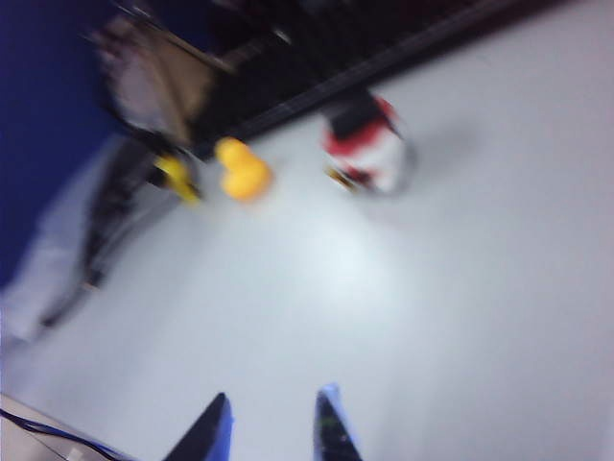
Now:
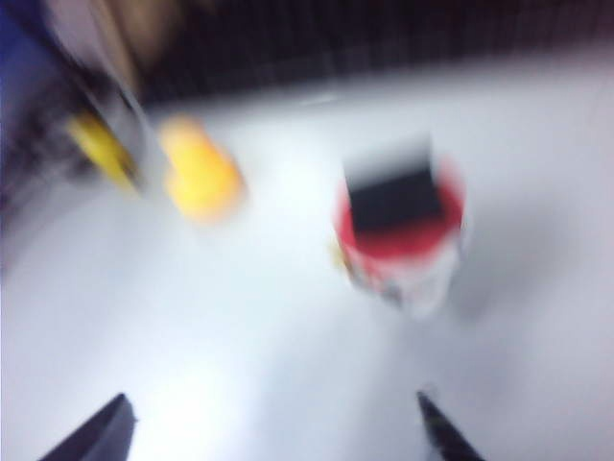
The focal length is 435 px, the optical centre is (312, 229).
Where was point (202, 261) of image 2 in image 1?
[252, 225]
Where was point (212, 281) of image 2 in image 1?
[259, 232]
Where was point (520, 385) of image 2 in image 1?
[440, 211]
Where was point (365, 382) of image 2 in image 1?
[355, 242]
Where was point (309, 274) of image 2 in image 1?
[320, 208]
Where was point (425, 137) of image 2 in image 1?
hidden
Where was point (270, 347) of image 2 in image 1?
[297, 248]
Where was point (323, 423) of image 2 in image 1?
[331, 268]
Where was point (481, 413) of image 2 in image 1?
[419, 230]
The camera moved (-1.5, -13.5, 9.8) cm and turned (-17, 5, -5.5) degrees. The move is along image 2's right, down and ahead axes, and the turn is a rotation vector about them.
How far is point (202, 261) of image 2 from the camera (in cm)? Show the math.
Match in image 1: (252, 225)
Lens distortion: small
Corrected for the turn = (252, 225) rotated by (17, -5, 5.5) degrees = (216, 82)
Shift in y = 82 - 261 = -179 px
Pixels from centre = 82 - 229 = -147 px
Depth = (focal length × move down - pixels from centre × move ahead) / shift = (435 × (-13.5) - (-147) × 9.8) / (-179) = (-5872.5 - (-1440.6)) / (-179) = -4431.9 / (-179) = 24.8 cm
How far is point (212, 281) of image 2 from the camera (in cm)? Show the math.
Match in image 1: (259, 232)
Lens distortion: small
Corrected for the turn = (259, 232) rotated by (17, -5, 5.5) degrees = (223, 91)
Shift in y = 91 - 281 = -190 px
Pixels from centre = 91 - 229 = -138 px
Depth = (focal length × move down - pixels from centre × move ahead) / shift = (435 × (-13.5) - (-138) × 9.8) / (-190) = (-5872.5 - (-1352.4)) / (-190) = -4520.1 / (-190) = 23.8 cm
